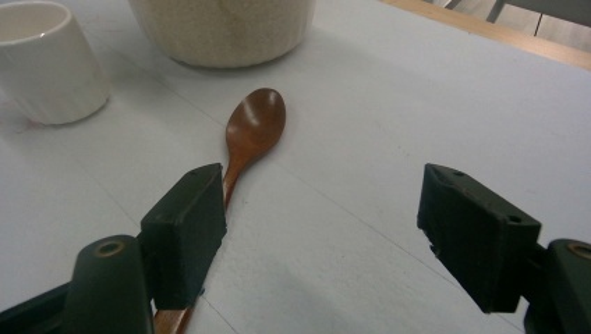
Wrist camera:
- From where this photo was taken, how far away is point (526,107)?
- 26.6 cm.
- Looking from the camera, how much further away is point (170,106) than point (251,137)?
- 3.7 cm.
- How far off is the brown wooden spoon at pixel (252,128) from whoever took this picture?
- 21.7 cm.
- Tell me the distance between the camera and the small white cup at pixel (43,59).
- 19.2 cm.
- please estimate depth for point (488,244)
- 7.0 cm.
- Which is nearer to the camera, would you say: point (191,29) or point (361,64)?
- Point (191,29).
